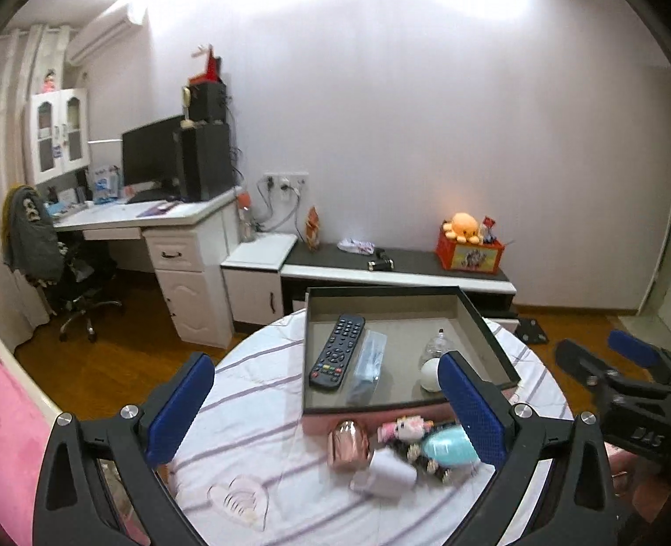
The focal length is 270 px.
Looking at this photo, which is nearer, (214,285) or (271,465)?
(271,465)

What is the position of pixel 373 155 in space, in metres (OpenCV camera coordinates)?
(0.200, -0.602, 1.289)

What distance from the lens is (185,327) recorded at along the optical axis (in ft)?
4.158

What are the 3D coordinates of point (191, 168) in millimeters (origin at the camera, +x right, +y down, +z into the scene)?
(-656, -482, 1052)

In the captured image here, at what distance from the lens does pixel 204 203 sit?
3.632 ft

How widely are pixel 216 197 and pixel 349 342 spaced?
1.083 m

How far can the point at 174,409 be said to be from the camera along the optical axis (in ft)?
0.223

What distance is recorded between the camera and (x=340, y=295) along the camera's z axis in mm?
464

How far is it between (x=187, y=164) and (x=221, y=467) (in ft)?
3.985

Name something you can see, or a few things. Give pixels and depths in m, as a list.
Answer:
- rose-gold cup [347, 443]: 0.242 m
- tray [487, 338]: 0.365 m

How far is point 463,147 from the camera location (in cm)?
121.0

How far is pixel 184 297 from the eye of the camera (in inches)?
45.65

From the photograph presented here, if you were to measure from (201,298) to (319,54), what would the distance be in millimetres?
1352

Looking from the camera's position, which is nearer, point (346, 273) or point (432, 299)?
point (432, 299)

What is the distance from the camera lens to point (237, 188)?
1351 mm

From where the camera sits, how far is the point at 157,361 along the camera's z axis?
1.161 metres

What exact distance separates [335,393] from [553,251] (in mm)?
1846

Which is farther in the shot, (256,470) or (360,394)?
(360,394)
